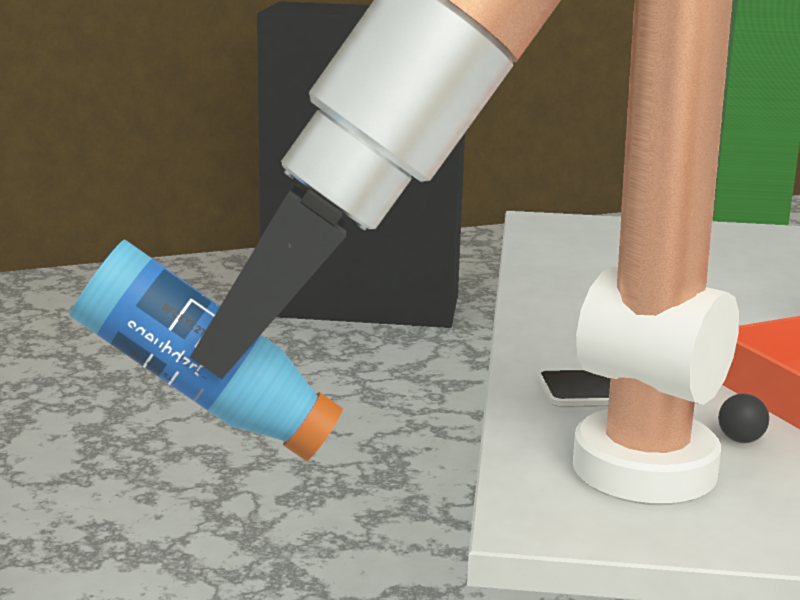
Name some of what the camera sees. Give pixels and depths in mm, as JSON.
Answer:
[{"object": "bottle", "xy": [171, 334], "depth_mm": 550}]

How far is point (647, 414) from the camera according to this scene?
97.0cm

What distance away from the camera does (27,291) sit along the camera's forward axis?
154.58 inches

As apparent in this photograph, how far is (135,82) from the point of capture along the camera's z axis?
4072 millimetres

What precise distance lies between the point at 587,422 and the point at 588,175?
3.927 metres

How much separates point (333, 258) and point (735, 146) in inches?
56.78

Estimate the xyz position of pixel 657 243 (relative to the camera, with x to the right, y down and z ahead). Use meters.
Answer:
(0.190, -0.042, 0.921)

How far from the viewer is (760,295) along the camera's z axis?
1.453 m

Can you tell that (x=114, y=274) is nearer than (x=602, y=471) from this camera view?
Yes

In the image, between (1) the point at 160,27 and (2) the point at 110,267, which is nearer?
(2) the point at 110,267

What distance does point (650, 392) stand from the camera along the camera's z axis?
963mm

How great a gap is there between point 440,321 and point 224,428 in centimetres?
90.4

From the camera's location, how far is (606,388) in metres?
1.165

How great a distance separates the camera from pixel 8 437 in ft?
9.685

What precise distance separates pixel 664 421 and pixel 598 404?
17.4 centimetres

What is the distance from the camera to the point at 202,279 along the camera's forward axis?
13.378ft

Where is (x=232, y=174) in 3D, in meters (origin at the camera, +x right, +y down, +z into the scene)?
(-0.578, -0.433, 4.301)

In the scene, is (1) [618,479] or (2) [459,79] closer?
(2) [459,79]
